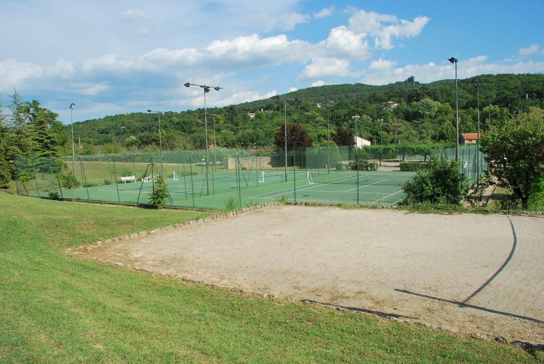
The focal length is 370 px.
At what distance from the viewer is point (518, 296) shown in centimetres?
587

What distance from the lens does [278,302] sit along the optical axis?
5.85 m

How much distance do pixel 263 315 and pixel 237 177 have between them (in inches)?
956

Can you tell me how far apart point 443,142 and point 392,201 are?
5326cm

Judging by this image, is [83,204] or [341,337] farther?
[83,204]

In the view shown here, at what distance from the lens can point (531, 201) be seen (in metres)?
13.5

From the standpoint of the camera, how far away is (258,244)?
10.2 meters

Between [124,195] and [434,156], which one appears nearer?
[434,156]

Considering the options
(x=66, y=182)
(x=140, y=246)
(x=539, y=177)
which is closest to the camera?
(x=140, y=246)

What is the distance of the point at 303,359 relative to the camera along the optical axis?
3.91 meters

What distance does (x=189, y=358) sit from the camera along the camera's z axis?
389cm

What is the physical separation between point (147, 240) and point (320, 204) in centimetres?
859

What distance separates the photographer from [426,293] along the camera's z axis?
6.23 metres

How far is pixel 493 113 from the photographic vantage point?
211 ft

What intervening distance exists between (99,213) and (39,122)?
39824mm

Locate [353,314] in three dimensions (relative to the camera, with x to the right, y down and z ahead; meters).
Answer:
(1.16, 1.88, 5.27)

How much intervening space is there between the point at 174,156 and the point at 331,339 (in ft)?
149

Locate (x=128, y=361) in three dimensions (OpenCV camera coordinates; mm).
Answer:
(-1445, 1810, 3744)

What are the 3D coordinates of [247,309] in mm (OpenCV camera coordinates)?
(-364, 1892, 5520)

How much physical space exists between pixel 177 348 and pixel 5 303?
2508 mm

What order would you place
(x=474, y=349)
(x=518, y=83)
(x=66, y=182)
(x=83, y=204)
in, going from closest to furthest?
(x=474, y=349) → (x=83, y=204) → (x=66, y=182) → (x=518, y=83)

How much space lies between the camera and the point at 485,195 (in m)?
19.5

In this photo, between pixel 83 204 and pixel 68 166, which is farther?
pixel 68 166
